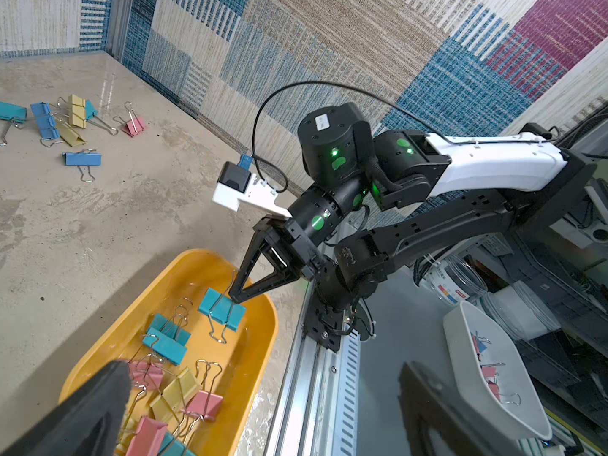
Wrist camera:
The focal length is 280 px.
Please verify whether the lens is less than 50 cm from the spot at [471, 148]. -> yes
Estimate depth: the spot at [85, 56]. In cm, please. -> I'd estimate 59.0 cm.
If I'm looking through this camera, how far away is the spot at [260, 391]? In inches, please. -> Maybe 15.2 in.
